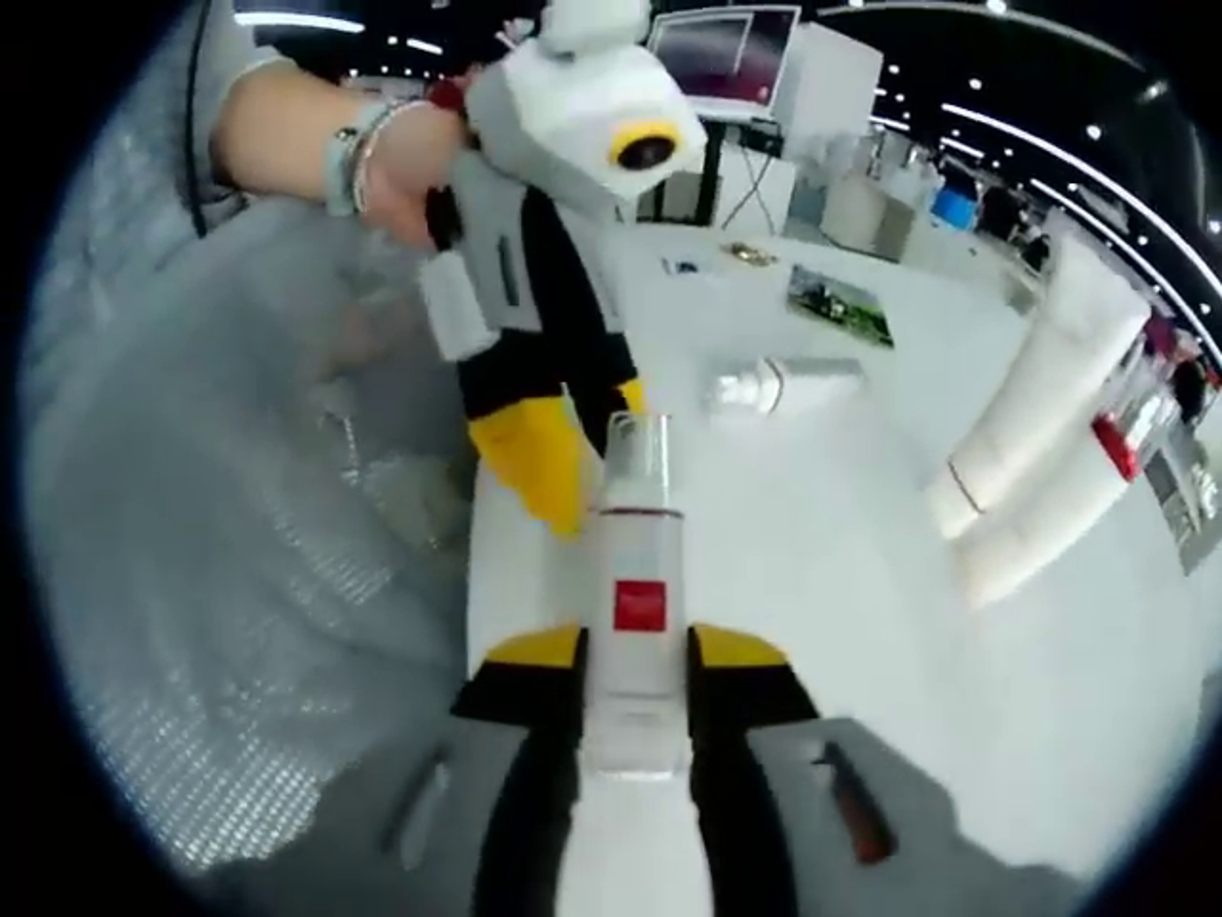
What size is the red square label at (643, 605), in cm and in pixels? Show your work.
Real size ≈ 1.5 cm
Endpoints: (615, 605), (667, 605)
Size in pixels = 667 − 615 = 52 px
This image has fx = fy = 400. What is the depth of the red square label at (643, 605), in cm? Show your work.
Distance = focal length × real size / size in pixels = 400 × 1.5 / 52 = 11.5 cm
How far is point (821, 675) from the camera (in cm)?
14.1
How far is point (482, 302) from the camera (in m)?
0.102
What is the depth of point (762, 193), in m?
1.636
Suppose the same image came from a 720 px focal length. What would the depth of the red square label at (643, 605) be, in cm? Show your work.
Distance = focal length × real size / size in pixels = 720 × 1.5 / 52 = 20.8 cm
